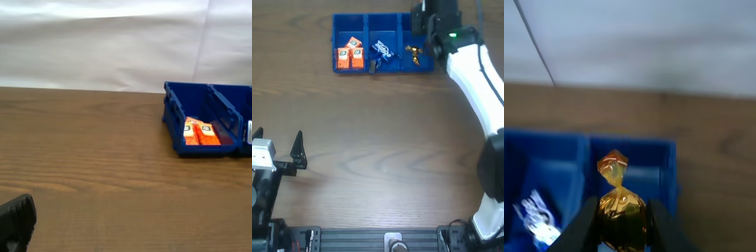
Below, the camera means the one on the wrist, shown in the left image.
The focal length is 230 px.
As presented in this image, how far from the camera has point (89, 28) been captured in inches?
20.76

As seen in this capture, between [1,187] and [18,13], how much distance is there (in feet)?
1.274

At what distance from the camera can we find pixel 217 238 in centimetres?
26.1

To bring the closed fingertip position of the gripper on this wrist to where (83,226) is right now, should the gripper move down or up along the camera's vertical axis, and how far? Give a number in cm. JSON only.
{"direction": "down", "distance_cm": 8.2}

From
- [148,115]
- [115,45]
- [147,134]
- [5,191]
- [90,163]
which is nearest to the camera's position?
[5,191]

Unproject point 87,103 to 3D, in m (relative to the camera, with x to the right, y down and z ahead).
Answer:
(-0.089, -0.054, 0.542)

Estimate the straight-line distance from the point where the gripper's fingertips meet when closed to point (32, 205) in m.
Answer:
0.048

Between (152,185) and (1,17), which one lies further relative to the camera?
(1,17)

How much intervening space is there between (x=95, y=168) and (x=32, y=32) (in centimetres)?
37.1

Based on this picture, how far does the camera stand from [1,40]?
0.537 meters

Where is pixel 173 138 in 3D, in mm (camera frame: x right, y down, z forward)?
(86, 22, 408)

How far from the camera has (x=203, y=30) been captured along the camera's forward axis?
1.747 feet

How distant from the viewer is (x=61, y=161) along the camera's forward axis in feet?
1.193

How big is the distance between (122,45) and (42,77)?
21.9 cm

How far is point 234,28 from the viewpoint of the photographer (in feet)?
1.745

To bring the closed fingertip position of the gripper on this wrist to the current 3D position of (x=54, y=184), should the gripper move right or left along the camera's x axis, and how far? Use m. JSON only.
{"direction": "left", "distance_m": 0.106}

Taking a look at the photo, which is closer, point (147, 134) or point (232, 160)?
point (232, 160)

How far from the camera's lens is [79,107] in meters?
0.522

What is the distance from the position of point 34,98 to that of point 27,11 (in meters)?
0.190

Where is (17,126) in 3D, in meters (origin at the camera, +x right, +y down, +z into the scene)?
(-0.205, 0.001, 0.443)

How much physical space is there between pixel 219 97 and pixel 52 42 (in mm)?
396

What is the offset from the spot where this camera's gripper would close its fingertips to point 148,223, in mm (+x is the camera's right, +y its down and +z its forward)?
(22, 83, 178)

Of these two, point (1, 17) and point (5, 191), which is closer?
point (5, 191)

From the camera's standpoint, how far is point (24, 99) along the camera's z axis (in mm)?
537

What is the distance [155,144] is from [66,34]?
1.093 feet

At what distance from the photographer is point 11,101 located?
20.72 inches

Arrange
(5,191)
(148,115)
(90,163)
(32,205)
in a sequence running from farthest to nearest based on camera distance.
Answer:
1. (148,115)
2. (90,163)
3. (5,191)
4. (32,205)
